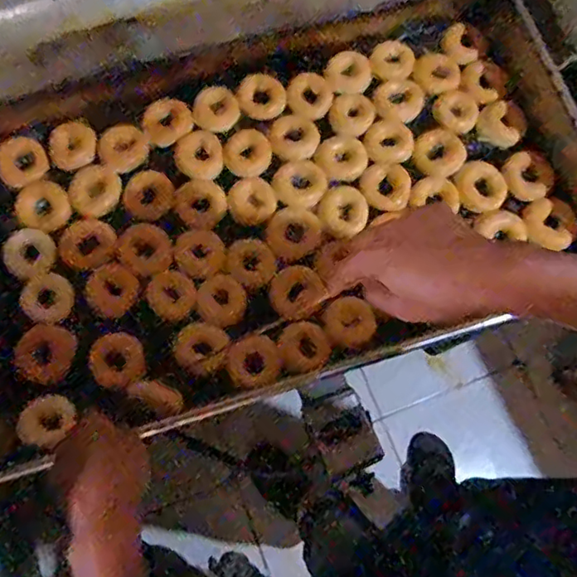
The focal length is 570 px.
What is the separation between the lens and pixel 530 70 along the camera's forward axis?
0.81m

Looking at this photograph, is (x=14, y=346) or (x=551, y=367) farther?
(x=14, y=346)

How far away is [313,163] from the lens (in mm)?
827

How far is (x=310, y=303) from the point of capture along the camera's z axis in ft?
2.52

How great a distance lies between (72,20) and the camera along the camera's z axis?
2.426 ft

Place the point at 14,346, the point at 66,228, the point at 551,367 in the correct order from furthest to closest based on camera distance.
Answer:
the point at 66,228
the point at 14,346
the point at 551,367

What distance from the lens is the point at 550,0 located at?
2.542 feet

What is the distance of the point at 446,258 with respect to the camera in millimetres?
768

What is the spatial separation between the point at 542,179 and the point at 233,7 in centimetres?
50.6

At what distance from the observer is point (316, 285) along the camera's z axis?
778mm

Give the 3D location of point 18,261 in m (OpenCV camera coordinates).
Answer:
(-0.364, -0.036, 0.752)

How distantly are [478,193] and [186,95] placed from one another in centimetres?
44.9

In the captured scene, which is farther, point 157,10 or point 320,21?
point 320,21

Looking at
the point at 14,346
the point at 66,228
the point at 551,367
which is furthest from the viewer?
the point at 66,228

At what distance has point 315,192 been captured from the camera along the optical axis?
0.81 meters

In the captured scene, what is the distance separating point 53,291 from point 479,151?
25.21 inches

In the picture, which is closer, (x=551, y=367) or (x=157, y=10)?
(x=551, y=367)

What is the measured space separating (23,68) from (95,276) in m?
0.30

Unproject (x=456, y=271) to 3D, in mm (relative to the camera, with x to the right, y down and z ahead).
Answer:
(216, -23, 748)

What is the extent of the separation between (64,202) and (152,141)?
6.11 inches

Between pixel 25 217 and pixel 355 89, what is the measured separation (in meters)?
0.52

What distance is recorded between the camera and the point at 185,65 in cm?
81.0

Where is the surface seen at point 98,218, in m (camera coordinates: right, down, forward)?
(-0.271, -0.100, 0.796)
